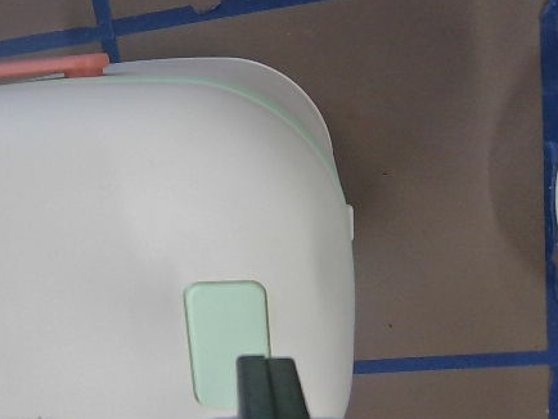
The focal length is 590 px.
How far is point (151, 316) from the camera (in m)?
0.188
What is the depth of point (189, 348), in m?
0.190
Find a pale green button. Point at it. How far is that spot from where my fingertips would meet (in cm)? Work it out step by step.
Where the fingertips would meet: at (266, 398), depth ≈ 16.0 cm
Pale green button: at (225, 310), depth ≈ 18.5 cm
Forward = object depth - fingertip depth = 18.5 - 16.0 = 2.5 cm
Right of the fingertips ≈ -1.1 cm
Down from the fingertips ≈ -1.8 cm
Distance = sqrt(forward^2 + right^2 + down^2) = sqrt(2.5^2 + (-1.1)^2 + (-1.8)^2) = 3.3 cm
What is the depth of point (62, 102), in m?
0.186
